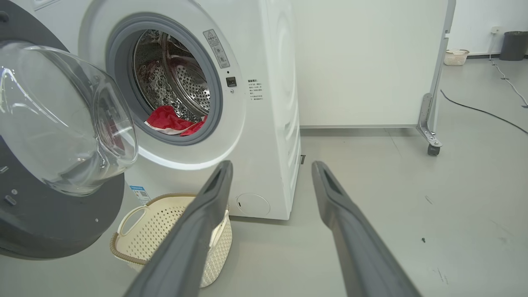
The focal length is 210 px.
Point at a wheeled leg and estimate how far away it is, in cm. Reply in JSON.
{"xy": [435, 144], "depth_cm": 78.3}
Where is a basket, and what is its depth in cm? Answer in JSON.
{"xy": [134, 243], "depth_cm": 52.5}
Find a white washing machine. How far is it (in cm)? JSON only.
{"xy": [232, 35], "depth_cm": 36.7}
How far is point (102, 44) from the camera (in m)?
0.467
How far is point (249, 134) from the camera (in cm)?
47.0
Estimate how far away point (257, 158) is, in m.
0.501
